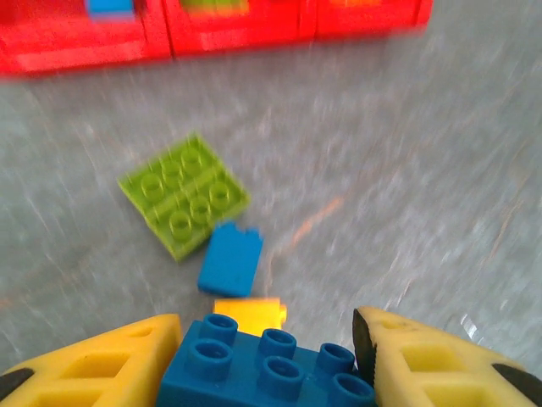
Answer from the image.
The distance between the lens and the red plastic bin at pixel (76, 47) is 22.7 centimetres.
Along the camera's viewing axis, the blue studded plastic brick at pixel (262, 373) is 6.6 centimetres out.
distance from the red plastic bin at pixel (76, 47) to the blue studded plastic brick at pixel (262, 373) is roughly 25.1 centimetres
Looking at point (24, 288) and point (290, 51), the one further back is point (290, 51).
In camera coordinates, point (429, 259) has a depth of 26.3 centimetres.
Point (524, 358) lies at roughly 25.0 centimetres from the camera.
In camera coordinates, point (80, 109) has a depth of 25.1 centimetres.
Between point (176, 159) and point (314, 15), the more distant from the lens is point (314, 15).
